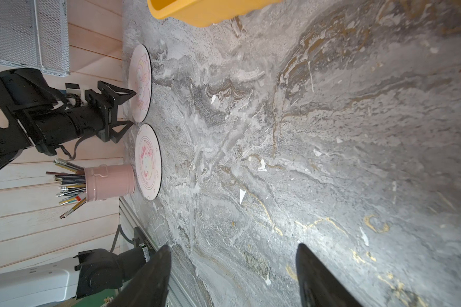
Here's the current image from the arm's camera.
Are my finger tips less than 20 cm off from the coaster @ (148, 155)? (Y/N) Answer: N
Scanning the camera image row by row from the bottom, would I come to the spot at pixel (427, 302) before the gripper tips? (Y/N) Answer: Y
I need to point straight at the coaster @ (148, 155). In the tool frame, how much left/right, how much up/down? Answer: 22.7 cm to the left; 11.2 cm down
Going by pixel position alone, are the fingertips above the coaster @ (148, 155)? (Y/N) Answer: N
